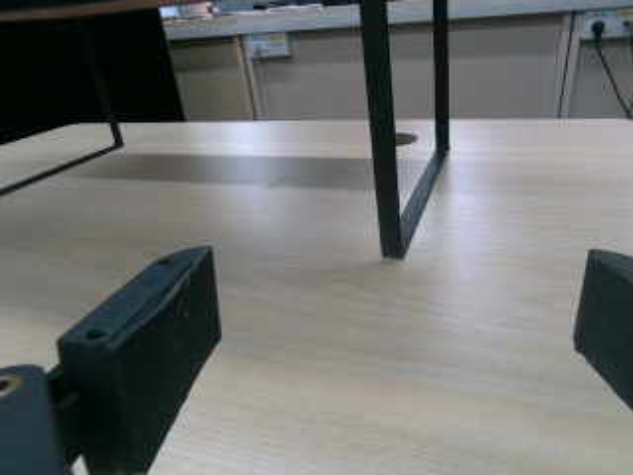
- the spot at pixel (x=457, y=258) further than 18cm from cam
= yes
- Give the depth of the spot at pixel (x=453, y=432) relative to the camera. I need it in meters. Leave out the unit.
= 0.189
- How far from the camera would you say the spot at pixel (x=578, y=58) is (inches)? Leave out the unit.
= 50.3
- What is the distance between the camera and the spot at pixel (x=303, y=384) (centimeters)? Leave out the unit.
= 22.6
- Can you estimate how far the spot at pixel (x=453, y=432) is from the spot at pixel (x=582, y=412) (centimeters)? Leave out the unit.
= 6.1
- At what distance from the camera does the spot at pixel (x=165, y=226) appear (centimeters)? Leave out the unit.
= 42.0
